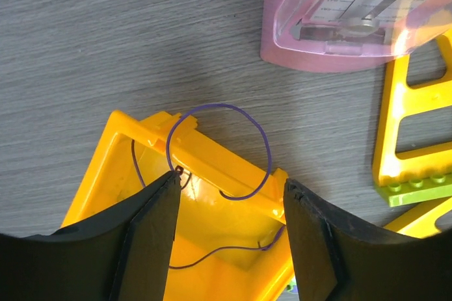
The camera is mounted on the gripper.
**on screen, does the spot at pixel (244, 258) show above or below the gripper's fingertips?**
below

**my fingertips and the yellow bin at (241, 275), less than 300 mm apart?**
yes

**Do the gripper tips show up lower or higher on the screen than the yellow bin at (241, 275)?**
higher

